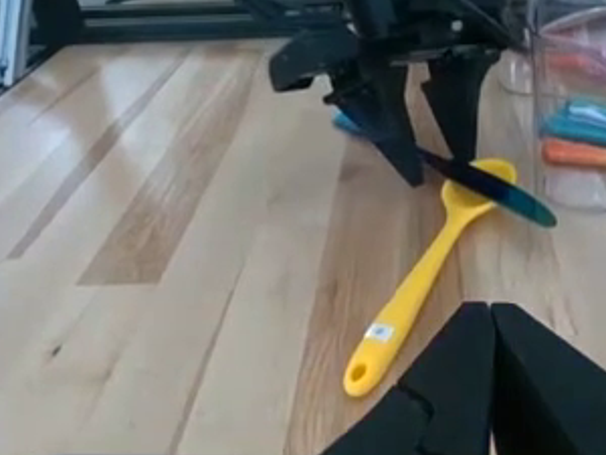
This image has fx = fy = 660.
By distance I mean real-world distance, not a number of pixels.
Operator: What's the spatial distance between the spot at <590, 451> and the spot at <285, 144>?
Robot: 17.8 in
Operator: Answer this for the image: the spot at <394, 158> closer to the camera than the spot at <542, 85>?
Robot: yes
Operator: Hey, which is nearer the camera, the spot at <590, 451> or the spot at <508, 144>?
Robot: the spot at <590, 451>
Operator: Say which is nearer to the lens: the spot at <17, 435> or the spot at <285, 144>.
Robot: the spot at <17, 435>
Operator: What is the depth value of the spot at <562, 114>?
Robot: 18.6 in
